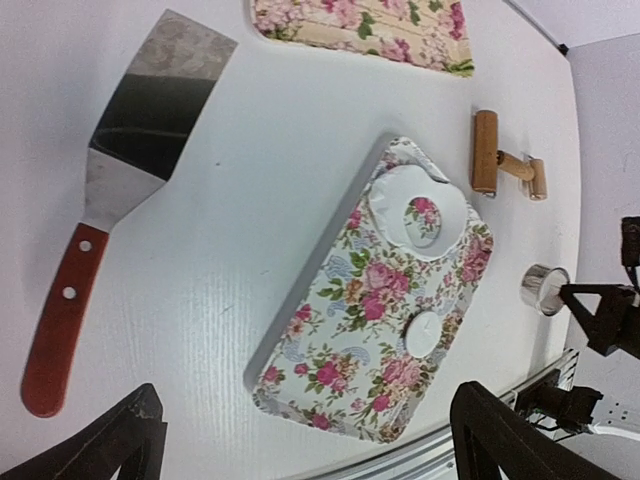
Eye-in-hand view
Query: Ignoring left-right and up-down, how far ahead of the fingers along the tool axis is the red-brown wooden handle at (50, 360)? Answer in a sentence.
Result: Measured along the approach axis, the fingertips are short of the red-brown wooden handle by 0.029 m.
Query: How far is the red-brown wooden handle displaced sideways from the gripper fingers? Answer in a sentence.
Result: Taken left-right from the claw, the red-brown wooden handle is located 0.137 m left.
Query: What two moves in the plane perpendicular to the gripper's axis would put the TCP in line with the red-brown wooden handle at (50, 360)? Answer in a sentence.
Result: Aligning the claw with the red-brown wooden handle at (50, 360) in the end effector's frame takes 0.137 m left and 0.030 m down.
